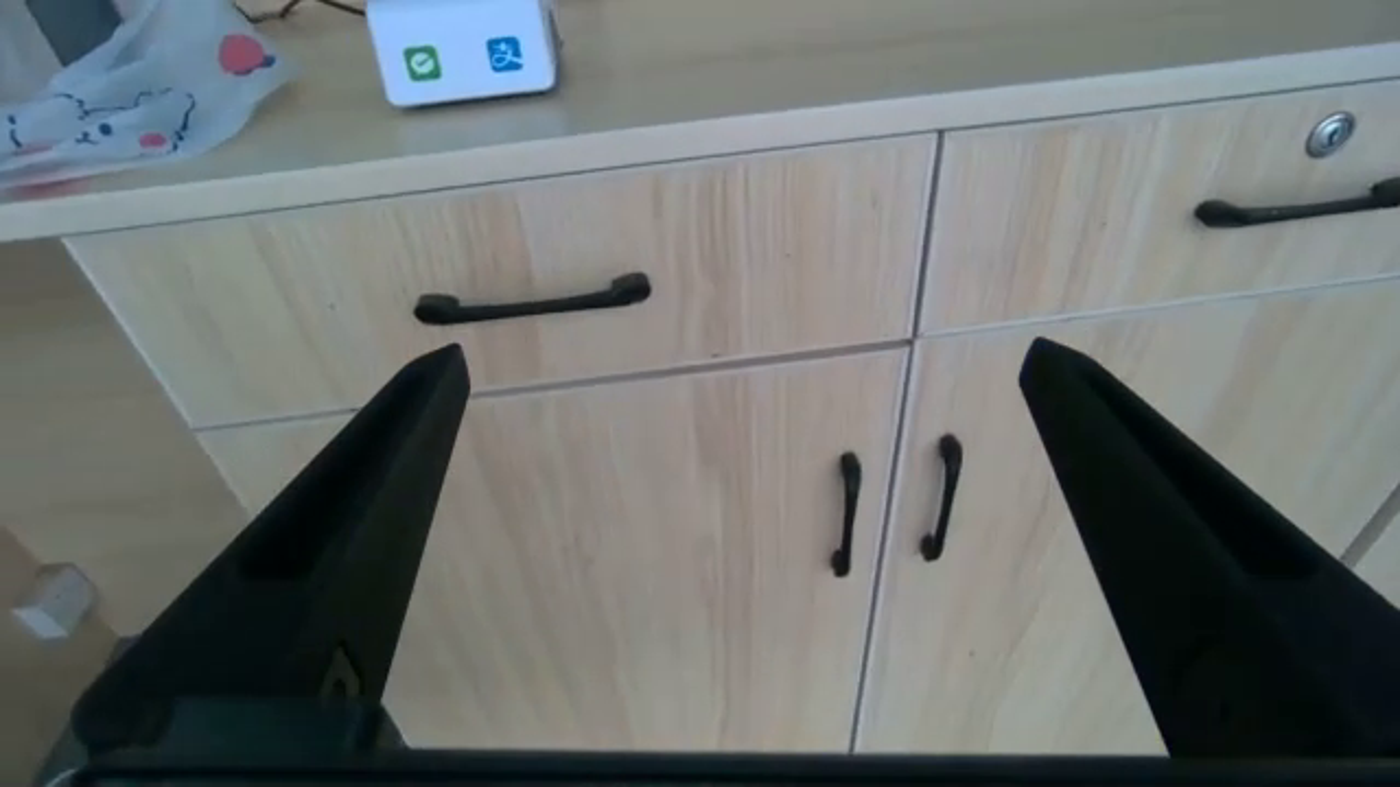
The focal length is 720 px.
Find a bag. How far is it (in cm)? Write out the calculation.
Position in the image: (162, 90)
Endpoints: (89, 53), (169, 160)
Size in pixels = √((169 − 89)² + (160 − 53)²) = 134 px
Physical size ≈ 6.7 cm
Depth = focal length × physical size ÷ size in pixels = 720 × 6.7 ÷ 134 = 36.0 cm
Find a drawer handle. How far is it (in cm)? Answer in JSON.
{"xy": [440, 309], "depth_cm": 39.5}
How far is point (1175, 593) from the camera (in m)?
0.082
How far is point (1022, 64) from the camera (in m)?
0.404
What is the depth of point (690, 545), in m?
0.568
